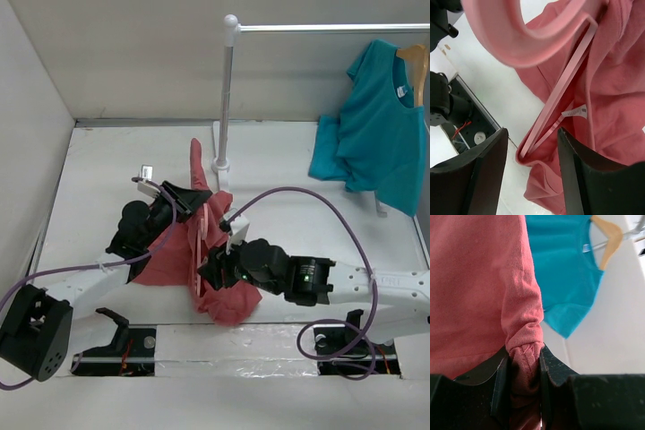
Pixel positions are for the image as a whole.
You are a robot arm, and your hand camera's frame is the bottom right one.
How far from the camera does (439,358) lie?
0.543ft

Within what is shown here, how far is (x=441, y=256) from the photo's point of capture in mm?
167

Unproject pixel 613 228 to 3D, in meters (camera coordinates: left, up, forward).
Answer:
(-0.244, 0.305, 0.573)

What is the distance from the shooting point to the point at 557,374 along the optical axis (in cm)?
7.7

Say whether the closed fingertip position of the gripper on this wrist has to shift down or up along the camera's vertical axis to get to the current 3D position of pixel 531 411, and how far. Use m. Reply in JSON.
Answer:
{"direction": "down", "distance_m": 0.040}

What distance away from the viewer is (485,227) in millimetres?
160

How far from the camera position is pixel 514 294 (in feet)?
0.399

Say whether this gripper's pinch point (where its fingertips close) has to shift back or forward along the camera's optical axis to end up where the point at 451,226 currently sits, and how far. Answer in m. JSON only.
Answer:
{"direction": "forward", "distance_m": 0.020}

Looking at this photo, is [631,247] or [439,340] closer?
[439,340]

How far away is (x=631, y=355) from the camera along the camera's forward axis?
71.8 centimetres

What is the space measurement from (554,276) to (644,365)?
50.5 centimetres

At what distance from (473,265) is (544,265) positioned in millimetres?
479

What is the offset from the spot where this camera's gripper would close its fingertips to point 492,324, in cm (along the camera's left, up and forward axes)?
(3.1, 1.7, 1.0)

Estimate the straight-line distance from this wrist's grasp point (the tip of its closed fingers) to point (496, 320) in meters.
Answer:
0.035

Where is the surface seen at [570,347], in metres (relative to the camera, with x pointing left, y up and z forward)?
(-0.148, -0.112, 0.794)

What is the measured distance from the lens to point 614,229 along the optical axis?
0.571 meters

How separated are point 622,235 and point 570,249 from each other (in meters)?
0.165

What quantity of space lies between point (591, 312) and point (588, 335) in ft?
0.334

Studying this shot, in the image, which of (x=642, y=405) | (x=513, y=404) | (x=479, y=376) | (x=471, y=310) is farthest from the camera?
(x=471, y=310)

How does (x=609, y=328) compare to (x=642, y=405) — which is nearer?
(x=642, y=405)

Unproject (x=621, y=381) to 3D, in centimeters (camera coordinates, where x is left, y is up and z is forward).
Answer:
(-1.6, -1.1, 3.3)

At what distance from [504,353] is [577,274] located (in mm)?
546

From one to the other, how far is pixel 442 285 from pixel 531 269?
0.095 m

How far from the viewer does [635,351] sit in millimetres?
714

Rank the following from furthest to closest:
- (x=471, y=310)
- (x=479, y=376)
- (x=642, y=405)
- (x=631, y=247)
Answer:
(x=631, y=247), (x=471, y=310), (x=479, y=376), (x=642, y=405)

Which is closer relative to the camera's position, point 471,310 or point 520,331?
point 520,331

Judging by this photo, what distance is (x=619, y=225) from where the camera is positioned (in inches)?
28.25
